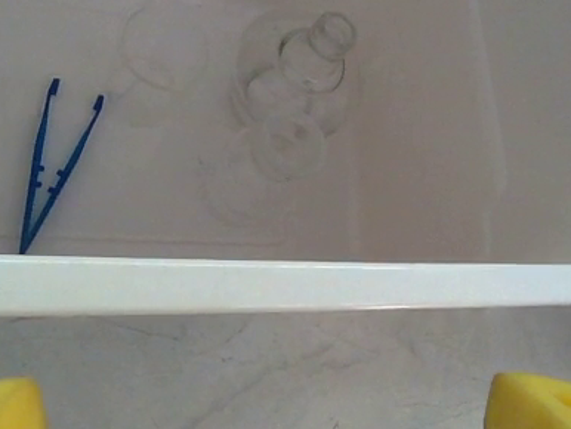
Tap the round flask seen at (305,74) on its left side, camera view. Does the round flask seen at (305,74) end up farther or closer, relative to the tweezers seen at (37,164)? Farther.
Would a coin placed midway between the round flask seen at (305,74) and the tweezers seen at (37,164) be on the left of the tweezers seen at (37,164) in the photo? No.
